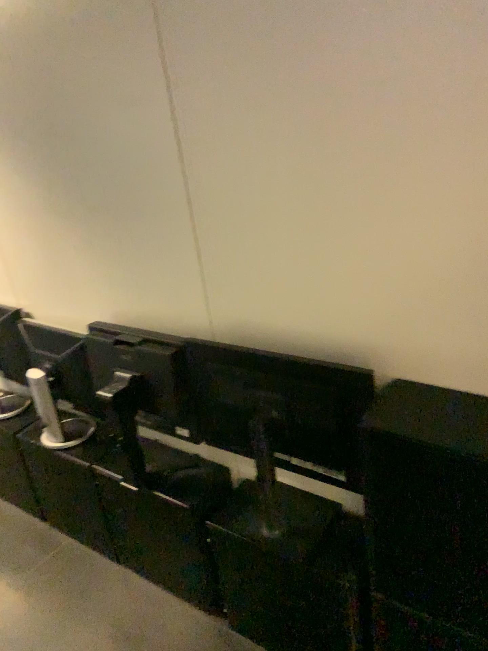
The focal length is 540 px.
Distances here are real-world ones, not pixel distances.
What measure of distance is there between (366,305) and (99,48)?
37.6 inches

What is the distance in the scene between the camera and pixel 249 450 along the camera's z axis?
1.50 metres

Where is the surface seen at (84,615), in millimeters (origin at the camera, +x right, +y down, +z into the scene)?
(-548, 1024, 1867)

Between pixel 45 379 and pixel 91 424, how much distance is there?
278 millimetres

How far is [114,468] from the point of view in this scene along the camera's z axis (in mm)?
1823

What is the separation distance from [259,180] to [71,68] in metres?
0.67

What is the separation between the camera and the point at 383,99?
1.04m

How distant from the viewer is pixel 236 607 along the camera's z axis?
5.68 ft

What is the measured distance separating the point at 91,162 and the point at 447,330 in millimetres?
1105

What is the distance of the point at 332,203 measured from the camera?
3.89ft

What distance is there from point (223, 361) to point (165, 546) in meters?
0.81

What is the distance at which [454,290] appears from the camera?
43.3 inches

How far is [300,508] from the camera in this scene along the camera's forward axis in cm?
153

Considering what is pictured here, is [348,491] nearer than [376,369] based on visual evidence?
No

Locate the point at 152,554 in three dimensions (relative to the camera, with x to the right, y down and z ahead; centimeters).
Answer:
(-32, 84, 193)

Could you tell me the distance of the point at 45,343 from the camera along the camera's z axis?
2010mm

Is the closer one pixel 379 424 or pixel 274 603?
pixel 379 424

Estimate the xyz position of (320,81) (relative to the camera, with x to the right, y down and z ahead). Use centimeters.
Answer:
(16, -48, 109)

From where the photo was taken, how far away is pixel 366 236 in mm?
1170

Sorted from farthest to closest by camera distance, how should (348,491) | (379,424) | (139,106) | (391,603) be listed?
(348,491)
(139,106)
(391,603)
(379,424)

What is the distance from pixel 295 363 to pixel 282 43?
737 mm

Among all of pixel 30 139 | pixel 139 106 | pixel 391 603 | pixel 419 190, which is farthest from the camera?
pixel 30 139

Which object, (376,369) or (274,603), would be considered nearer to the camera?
(376,369)
